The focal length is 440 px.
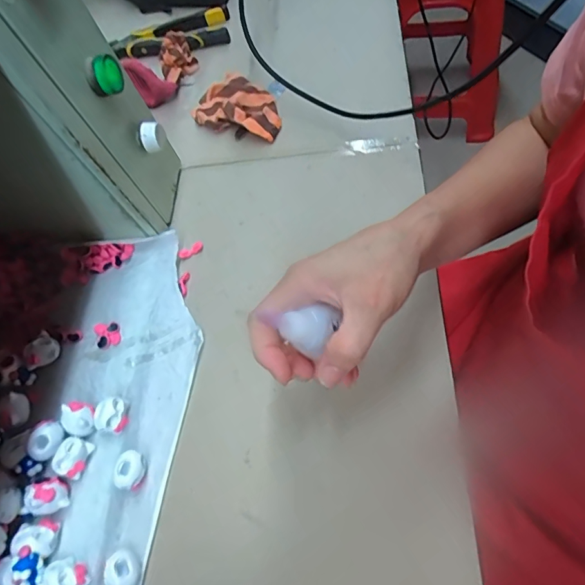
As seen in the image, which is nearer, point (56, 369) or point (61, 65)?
point (61, 65)

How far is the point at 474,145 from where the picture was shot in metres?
1.28

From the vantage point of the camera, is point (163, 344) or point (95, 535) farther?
point (163, 344)

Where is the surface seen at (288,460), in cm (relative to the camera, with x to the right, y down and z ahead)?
(-0.3, 12.3, 32.5)

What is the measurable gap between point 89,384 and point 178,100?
0.35 metres

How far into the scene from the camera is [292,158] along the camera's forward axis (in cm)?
44.0

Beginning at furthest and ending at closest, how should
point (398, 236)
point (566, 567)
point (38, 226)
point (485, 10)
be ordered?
point (485, 10)
point (38, 226)
point (566, 567)
point (398, 236)

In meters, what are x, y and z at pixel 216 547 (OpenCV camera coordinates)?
(-0.051, 0.171, 0.300)

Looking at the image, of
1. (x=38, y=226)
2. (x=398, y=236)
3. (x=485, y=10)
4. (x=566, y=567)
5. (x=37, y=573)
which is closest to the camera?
(x=398, y=236)

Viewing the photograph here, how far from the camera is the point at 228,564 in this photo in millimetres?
296

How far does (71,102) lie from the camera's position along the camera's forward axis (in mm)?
300

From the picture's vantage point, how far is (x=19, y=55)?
0.26m

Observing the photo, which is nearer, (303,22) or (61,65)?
(61,65)

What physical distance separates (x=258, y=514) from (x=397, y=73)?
2.162 ft

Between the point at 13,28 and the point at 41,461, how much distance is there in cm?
28.7

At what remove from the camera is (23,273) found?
405 millimetres

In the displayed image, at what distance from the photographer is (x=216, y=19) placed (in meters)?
0.59

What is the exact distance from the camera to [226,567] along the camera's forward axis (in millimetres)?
295

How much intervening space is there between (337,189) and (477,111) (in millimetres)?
1029

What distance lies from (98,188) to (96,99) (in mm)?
67

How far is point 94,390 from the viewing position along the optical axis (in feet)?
1.17

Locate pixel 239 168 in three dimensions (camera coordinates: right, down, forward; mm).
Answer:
(-56, -131, 456)

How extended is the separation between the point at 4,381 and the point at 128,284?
119mm
